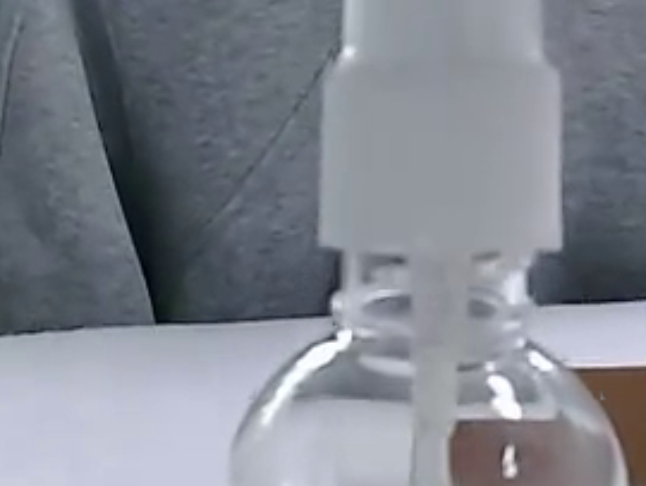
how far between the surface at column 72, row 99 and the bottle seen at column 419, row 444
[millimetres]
~429 mm
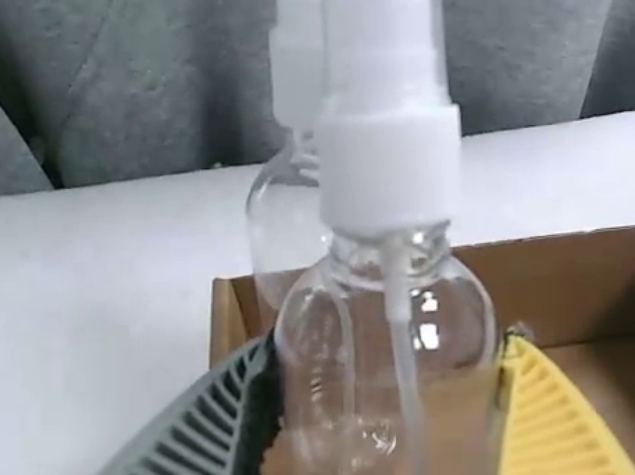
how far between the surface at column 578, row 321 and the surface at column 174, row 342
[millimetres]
~155 mm
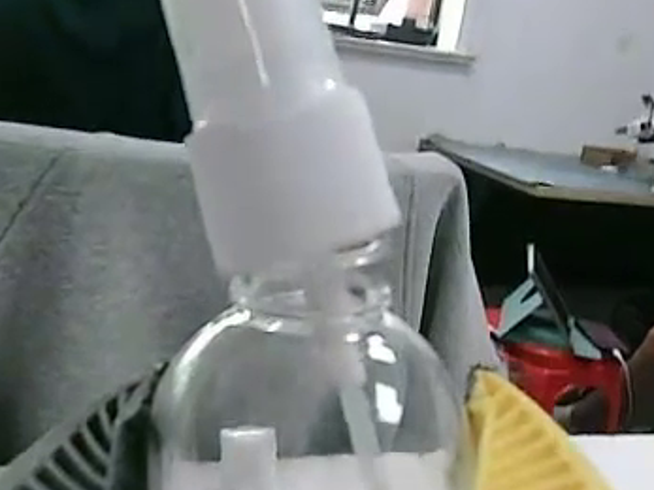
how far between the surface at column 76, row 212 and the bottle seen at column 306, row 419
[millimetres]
~361 mm
